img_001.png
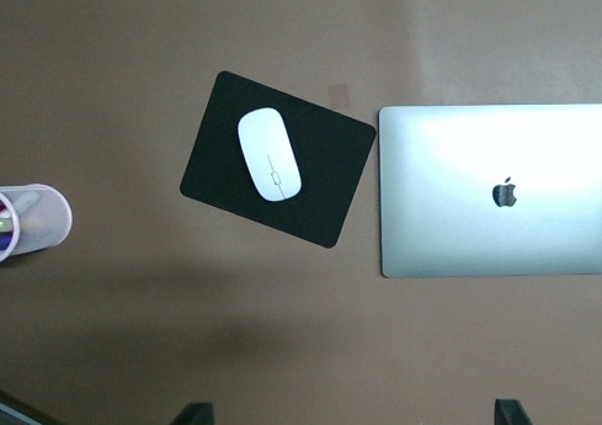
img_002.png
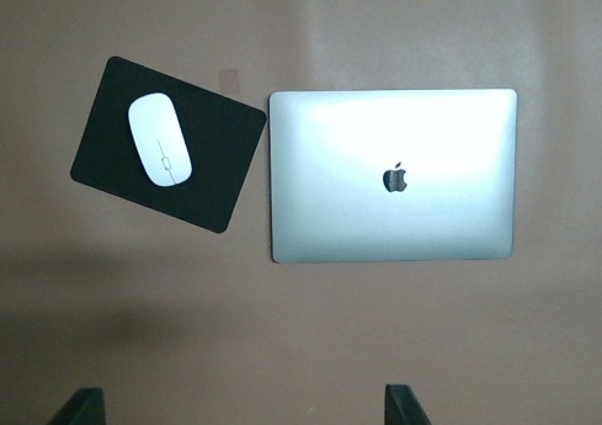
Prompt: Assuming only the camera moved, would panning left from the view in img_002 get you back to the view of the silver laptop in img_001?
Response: yes

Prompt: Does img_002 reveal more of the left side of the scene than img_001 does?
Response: no

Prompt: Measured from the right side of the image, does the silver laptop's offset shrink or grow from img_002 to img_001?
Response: shrink

